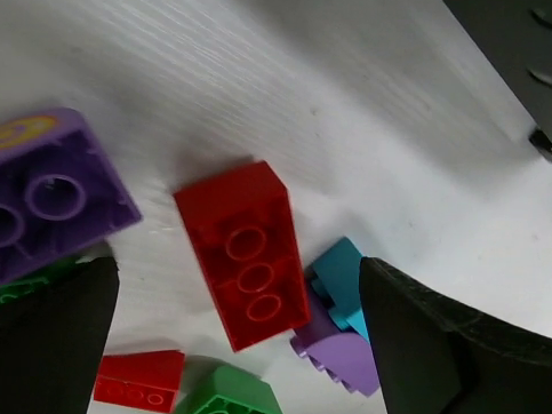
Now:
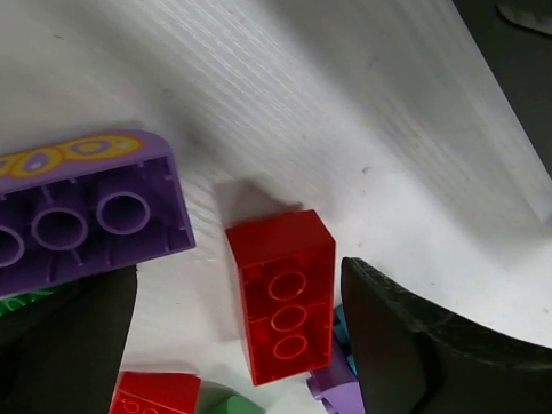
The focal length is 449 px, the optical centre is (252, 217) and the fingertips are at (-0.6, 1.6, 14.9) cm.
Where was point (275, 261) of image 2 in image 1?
[228, 220]
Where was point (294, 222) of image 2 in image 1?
[244, 176]
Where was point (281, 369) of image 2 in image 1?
[259, 332]
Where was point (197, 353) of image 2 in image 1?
[174, 328]
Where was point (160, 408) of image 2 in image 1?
[144, 388]
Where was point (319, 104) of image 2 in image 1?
[248, 44]
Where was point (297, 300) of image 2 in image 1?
[260, 257]
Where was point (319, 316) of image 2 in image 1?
[288, 271]
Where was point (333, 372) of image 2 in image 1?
[314, 327]
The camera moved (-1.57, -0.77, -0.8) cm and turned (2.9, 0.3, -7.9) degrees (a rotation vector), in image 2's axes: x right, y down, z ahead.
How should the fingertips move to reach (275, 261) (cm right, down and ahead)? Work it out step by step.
Same point in image 1: (228, 220)
Lens distortion: small
Without the rotation = (228, 220) rotated by (-2.9, -0.3, 7.9) degrees = (224, 239)
Disparity in x = 224 − 275 = -51 px
Pixels from centre = 224 − 252 = -28 px
Depth = (focal length × move right − pixels from centre × move ahead) / disparity = (449 × (-1.57) − (-28) × (-0.8)) / (-51) = (-704.93 − 22.4) / (-51) = -727.33 / (-51) = 14.3 cm
Right of the camera = (x − centre x) × depth / focal length = (275 − 252) × 14.3 / 449 = 0.7 cm
Down from the camera = (y − centre y) × depth / focal length = (261 − 217) × 14.3 / 449 = 1.4 cm
Offset = (right, down, depth) − fingertips = (0.7, 1.4, 14.3) − (-0.6, 1.6, 14.9) = (1.3, -0.2, -0.6) cm
Between the fingers? yes
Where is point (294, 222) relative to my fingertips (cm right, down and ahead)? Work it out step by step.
Same point in image 1: (244, 176)
Lens distortion: small
Without the rotation = (244, 176) rotated by (-2.9, -0.3, 7.9) degrees = (246, 198)
Disparity in x = 246 − 294 = -48 px
Pixels from centre = 246 − 252 = -6 px
Depth = (focal length × move right − pixels from centre × move ahead) / disparity = (449 × (-1.57) − (-6) × (-0.8)) / (-48) = (-704.93 − 4.8) / (-48) = -709.73 / (-48) = 14.8 cm
Right of the camera = (x − centre x) × depth / focal length = (294 − 252) × 14.8 / 449 = 1.4 cm
Down from the camera = (y − centre y) × depth / focal length = (222 − 217) × 14.8 / 449 = 0.2 cm
Offset = (right, down, depth) − fingertips = (1.4, 0.2, 14.8) − (-0.6, 1.6, 14.9) = (2.0, -1.4, -0.1) cm
Between the fingers? maybe
